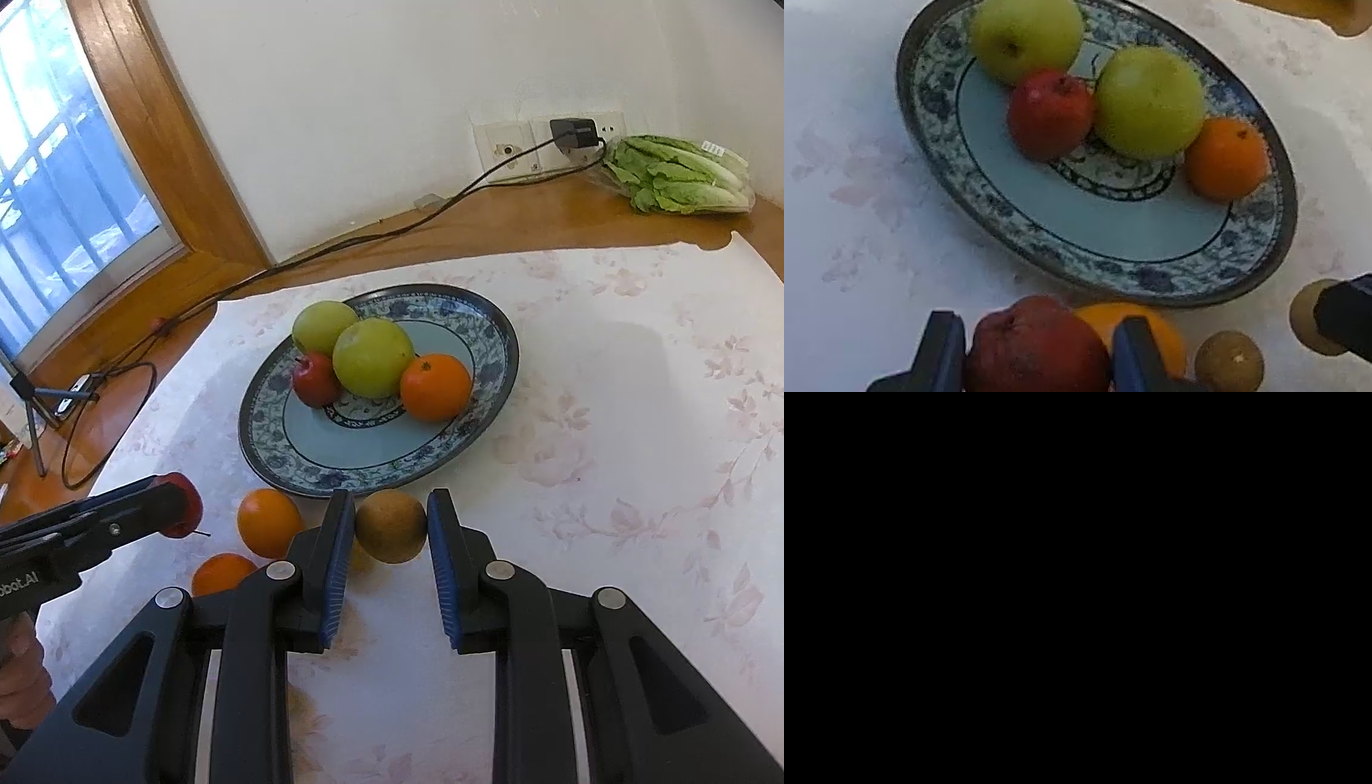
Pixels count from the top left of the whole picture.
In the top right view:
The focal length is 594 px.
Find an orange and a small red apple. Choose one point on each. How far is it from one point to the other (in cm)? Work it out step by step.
Orange: at (1225, 157), depth ≈ 22.5 cm
Small red apple: at (1049, 115), depth ≈ 20.4 cm
Difference in the image plane ≈ 7.1 cm
Depth difference = 22.5 - 20.4 = 2.1 cm
Total distance = √(difference in the image plane² + depth difference²) = √(7.1² + 2.1²) = 7.4 cm
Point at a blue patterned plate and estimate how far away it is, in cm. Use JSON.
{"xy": [1029, 229], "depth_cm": 19.5}
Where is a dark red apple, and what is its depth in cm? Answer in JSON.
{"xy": [1036, 369], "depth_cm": 11.1}
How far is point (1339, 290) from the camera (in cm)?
15.9
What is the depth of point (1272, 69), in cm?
35.1
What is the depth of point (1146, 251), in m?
0.211
